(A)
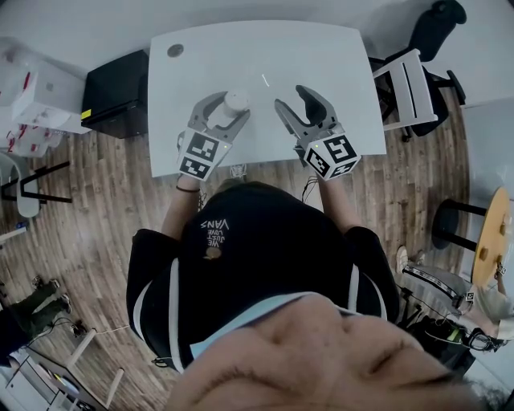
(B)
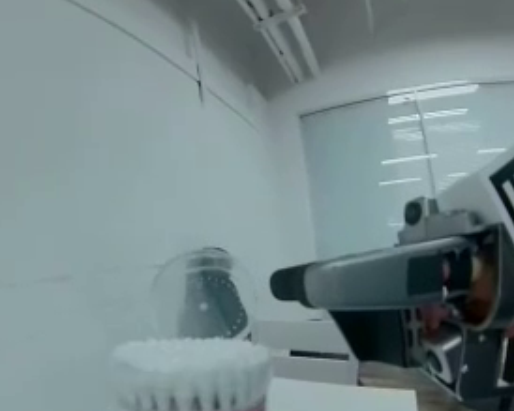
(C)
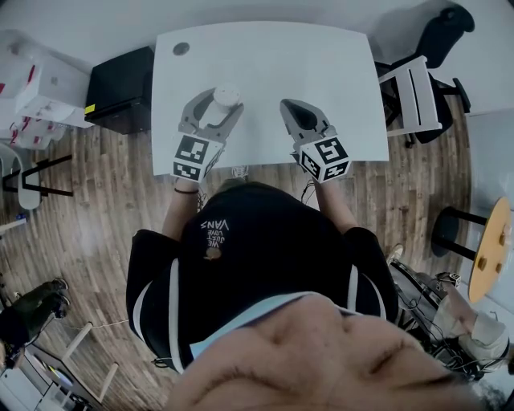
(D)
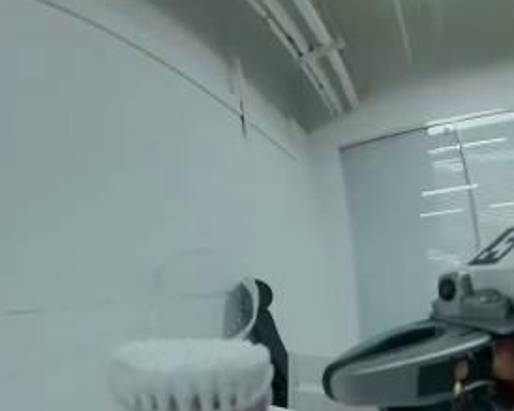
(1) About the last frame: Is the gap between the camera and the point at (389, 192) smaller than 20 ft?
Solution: yes
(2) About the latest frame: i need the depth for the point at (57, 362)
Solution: around 1.7 ft
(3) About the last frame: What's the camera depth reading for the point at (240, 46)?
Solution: around 7.3 ft
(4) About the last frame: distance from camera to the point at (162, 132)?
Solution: around 3.8 ft
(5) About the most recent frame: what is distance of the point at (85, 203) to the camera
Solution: around 2.5 ft
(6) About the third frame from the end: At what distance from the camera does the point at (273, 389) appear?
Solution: around 1.8 ft
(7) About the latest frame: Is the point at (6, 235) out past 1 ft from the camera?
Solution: yes
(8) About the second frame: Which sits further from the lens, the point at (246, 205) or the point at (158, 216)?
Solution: the point at (246, 205)
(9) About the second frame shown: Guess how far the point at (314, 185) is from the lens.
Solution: around 9.1 ft
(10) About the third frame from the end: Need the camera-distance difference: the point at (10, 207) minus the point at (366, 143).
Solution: around -6.9 ft
